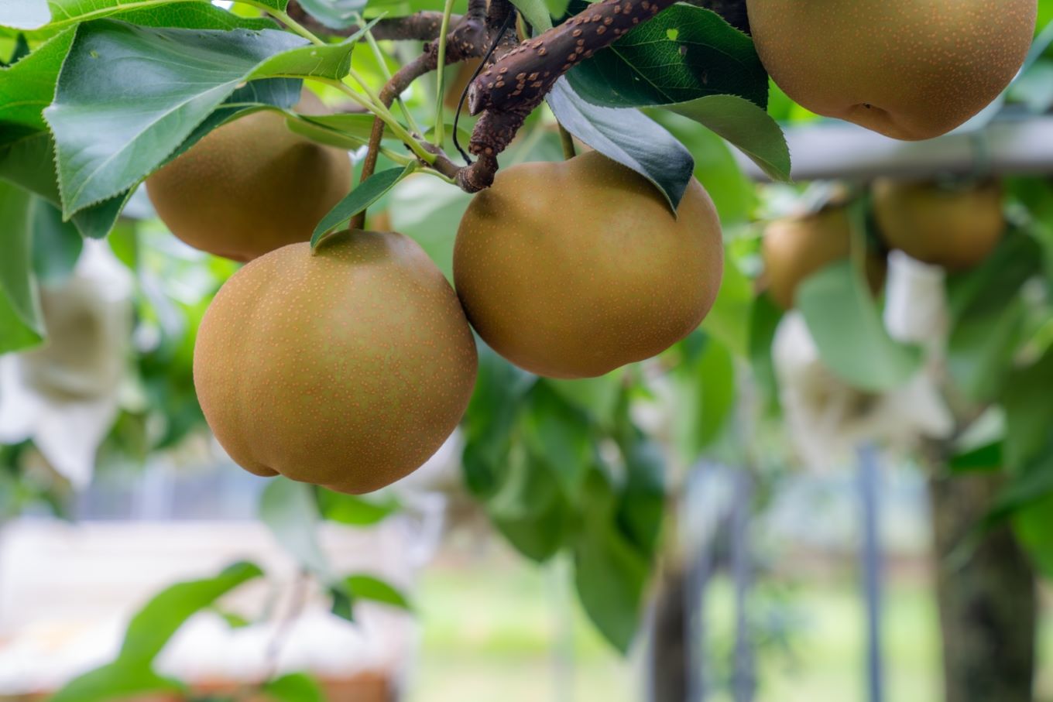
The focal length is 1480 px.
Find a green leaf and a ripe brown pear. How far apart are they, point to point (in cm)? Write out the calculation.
Green leaf: pixel (158, 96), depth ~ 46.8 cm
Ripe brown pear: pixel (335, 361), depth ~ 48.8 cm
Difference in the image plane ~ 10.0 cm
Depth difference = 48.8 - 46.8 = 2.0 cm
Total distance = sqrt(difference in the image plane**2 + depth difference**2) = sqrt(10.0**2 + 2.0**2) = 10.2 cm
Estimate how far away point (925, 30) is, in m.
0.476
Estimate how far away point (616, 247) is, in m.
0.510
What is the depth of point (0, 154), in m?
0.570
